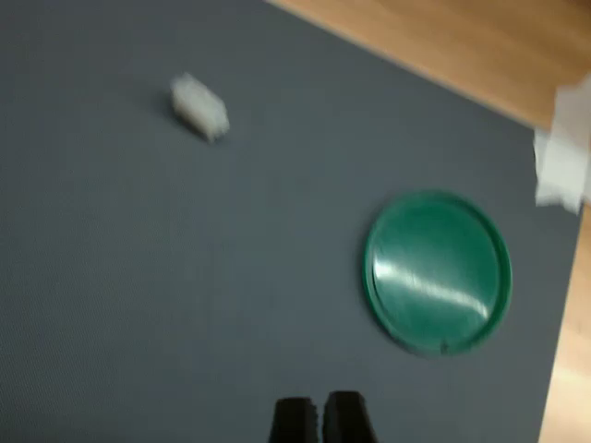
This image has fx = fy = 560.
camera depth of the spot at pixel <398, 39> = 13.5 in
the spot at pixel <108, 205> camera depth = 10.9 in
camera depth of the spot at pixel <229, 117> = 11.9 in
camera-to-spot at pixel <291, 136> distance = 12.2 in
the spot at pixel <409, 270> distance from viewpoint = 12.2 in
